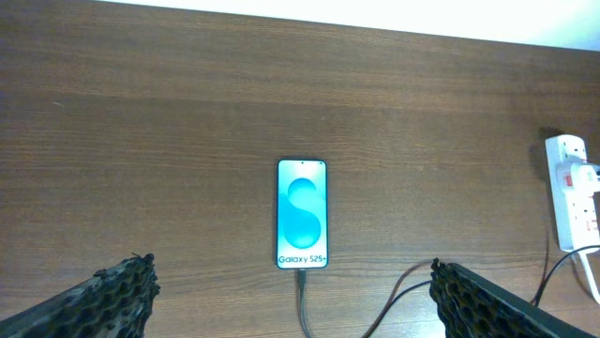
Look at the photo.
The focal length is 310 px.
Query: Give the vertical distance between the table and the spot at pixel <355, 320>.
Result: 0 centimetres.
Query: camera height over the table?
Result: 45 centimetres.
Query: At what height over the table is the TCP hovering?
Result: 35 centimetres.
